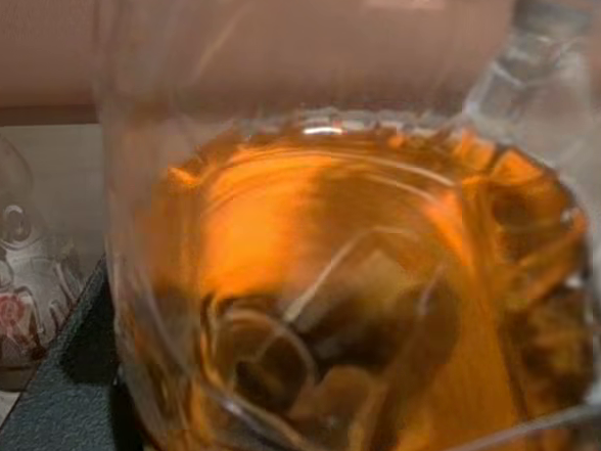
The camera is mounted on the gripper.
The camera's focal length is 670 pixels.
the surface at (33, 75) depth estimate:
35.6 centimeters
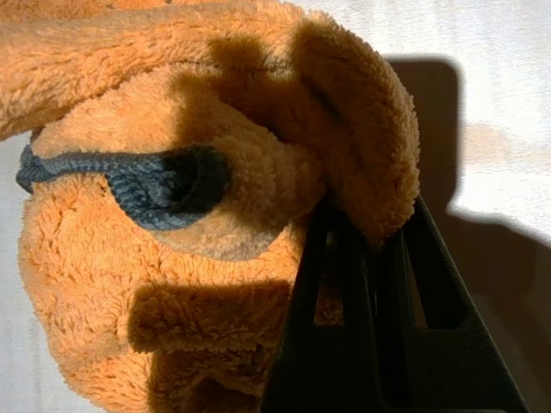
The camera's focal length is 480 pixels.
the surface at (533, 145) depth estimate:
14.6 centimeters
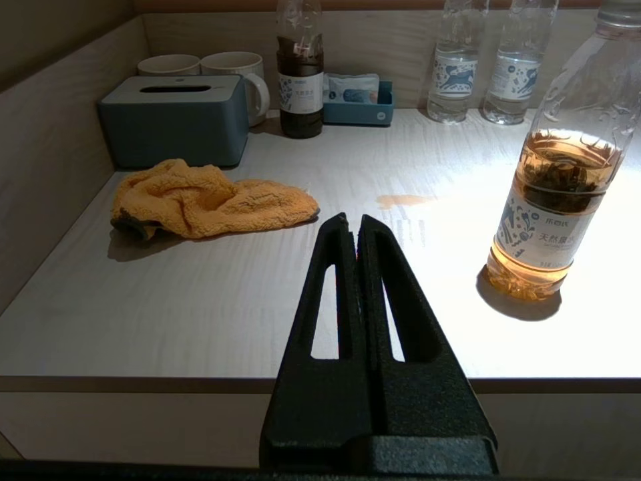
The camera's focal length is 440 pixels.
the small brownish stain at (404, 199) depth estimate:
51.0 centimeters
